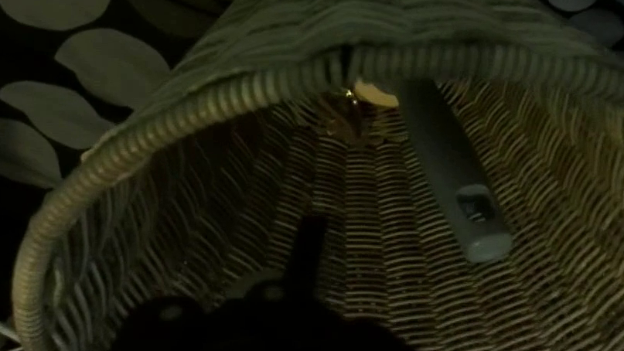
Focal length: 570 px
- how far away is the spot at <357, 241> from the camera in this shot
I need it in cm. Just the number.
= 42.1
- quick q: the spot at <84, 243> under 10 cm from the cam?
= No.
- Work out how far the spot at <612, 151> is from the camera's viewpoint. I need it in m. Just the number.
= 0.276
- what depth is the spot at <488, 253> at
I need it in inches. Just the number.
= 9.2
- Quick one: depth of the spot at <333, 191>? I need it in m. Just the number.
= 0.448
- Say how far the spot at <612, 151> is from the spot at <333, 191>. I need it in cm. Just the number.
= 22.0
